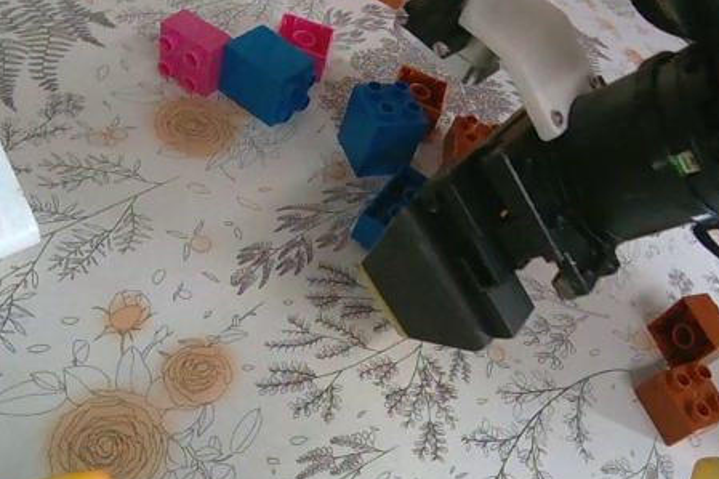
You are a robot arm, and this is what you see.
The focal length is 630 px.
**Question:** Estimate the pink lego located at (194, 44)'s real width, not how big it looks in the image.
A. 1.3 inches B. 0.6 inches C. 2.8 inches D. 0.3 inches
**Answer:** A

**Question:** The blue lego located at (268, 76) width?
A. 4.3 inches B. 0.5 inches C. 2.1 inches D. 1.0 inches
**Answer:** C

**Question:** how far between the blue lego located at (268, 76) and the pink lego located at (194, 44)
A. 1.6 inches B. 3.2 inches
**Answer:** A

